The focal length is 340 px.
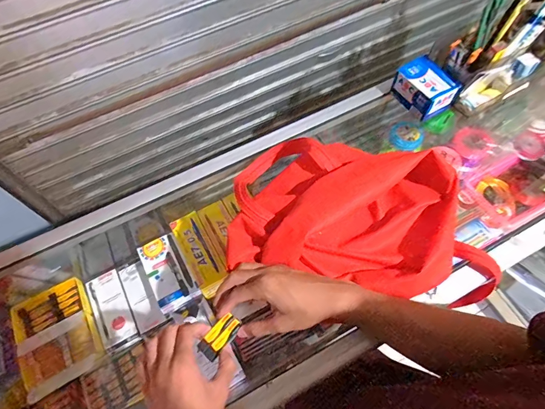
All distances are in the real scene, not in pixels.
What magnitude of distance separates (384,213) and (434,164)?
0.093 metres

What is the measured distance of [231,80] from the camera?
897mm

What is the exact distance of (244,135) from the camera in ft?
3.598

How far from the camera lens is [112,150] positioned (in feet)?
2.905

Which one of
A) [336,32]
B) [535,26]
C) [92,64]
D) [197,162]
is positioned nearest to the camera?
[535,26]

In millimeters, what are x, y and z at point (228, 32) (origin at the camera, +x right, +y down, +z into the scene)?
(-101, -392, 767)

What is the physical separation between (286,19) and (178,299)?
687 mm

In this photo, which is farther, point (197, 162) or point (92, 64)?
point (197, 162)

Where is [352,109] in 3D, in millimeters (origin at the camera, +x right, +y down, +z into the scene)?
(139, -168, 613)

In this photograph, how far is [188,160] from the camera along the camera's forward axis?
1057 mm

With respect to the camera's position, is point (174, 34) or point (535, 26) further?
point (174, 34)

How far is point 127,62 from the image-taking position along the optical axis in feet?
2.328

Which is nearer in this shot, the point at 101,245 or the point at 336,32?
the point at 101,245

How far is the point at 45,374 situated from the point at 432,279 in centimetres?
64.3

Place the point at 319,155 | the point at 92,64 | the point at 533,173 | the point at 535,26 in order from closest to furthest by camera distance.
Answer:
the point at 319,155
the point at 535,26
the point at 92,64
the point at 533,173

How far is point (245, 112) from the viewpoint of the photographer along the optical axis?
1.024 metres

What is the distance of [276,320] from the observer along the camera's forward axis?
411 mm

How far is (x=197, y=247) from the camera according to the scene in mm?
631

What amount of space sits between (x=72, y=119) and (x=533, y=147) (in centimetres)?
103.7

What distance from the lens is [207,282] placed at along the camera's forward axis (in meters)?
0.604

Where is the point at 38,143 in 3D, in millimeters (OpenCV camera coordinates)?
(-537, -140, 740)

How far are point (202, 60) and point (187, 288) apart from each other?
1.738 feet

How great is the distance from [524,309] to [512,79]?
1.022m
